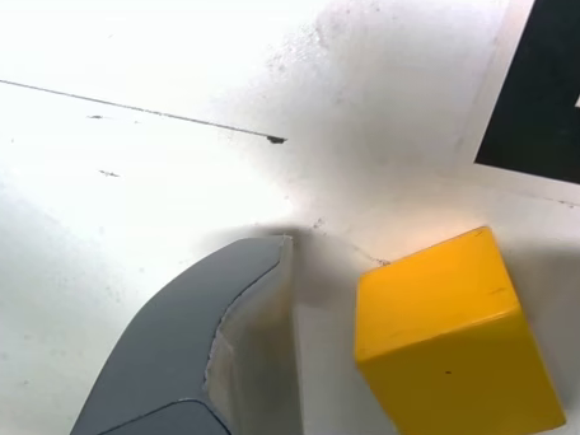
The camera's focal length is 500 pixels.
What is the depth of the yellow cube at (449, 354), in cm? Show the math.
Physical span ≈ 3.9 cm
Edges: (370, 386), (527, 323)
Span in pixels = √((527 - 370)² + (386 - 323)²) = 169 px
Distance from the camera = focal length · physical span / span in pixels = 500 · 3.9 / 169 = 11.5 cm
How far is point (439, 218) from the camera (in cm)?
13.9
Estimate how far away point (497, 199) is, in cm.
13.4
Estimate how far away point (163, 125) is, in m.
0.137
